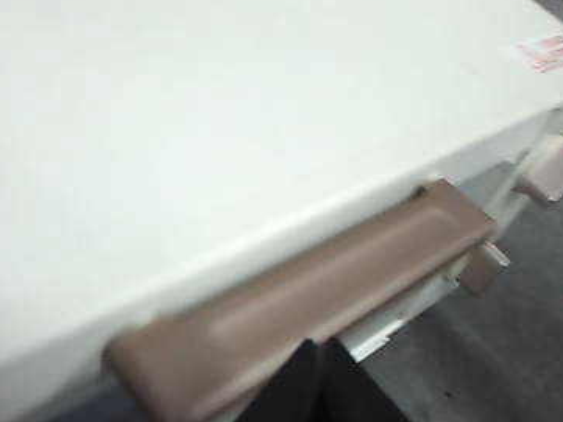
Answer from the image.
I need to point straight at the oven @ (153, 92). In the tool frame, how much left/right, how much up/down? You'd move 51 mm to the left and 24 mm up.
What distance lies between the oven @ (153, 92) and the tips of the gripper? It's 117 mm.
